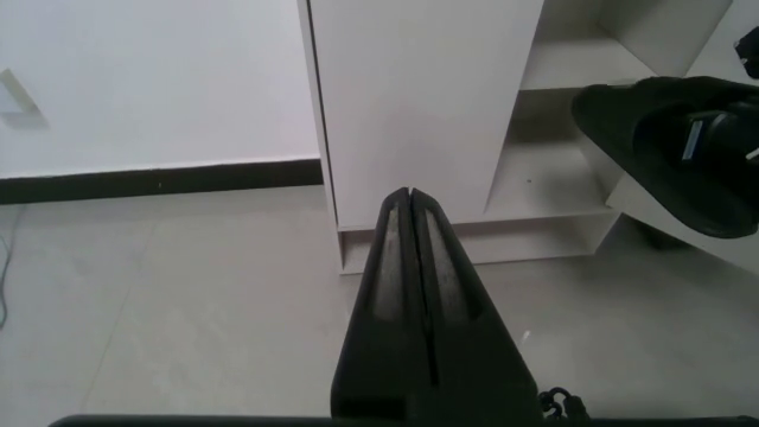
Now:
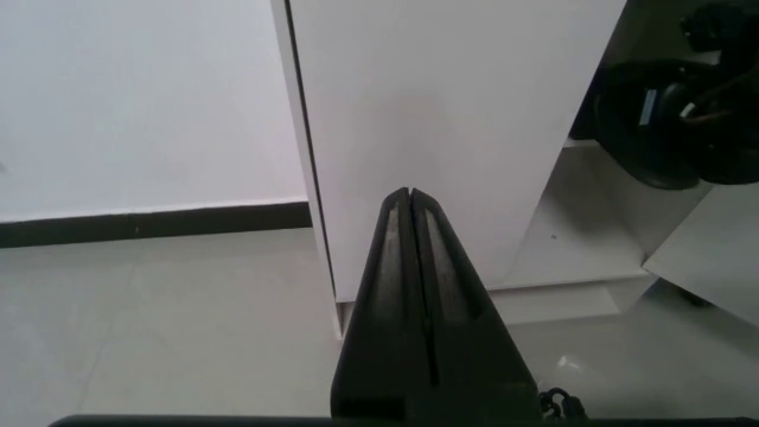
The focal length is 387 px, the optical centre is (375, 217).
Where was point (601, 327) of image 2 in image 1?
[572, 263]
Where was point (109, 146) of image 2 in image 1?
[139, 105]
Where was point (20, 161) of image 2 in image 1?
[62, 120]
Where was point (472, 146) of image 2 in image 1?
[446, 76]
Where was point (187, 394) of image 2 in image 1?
[210, 318]
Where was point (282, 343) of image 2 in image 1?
[292, 277]
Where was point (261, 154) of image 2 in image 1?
[271, 113]
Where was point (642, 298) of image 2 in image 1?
[609, 235]
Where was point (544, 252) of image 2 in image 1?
[518, 190]
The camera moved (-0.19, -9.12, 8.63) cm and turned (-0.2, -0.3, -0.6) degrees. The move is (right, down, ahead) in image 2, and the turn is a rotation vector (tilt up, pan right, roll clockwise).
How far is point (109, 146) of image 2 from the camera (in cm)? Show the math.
Match in image 1: (139, 105)
Lens distortion: small
With the camera's turn undone = (139, 105) rotated by (0.2, 0.3, 0.6) degrees = (143, 101)
Parallax in y = 101 - 146 = -45 px
Pixels from centre = 101 - 217 = -116 px
Depth = (focal length * move down - pixels from centre * move ahead) / parallax = (387 * (-9.12) - (-116) * 8.63) / (-45) = (-3529.44 - (-1001.08)) / (-45) = -2528.36 / (-45) = 56.2 cm
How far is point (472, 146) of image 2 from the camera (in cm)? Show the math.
Match in image 1: (446, 76)
Lens distortion: small
With the camera's turn undone = (446, 76) rotated by (0.2, 0.3, 0.6) degrees = (450, 75)
Parallax in y = 75 - 146 = -71 px
Pixels from centre = 75 - 217 = -142 px
Depth = (focal length * move down - pixels from centre * move ahead) / parallax = (387 * (-9.12) - (-142) * 8.63) / (-71) = (-3529.44 - (-1225.46)) / (-71) = -2303.98 / (-71) = 32.5 cm
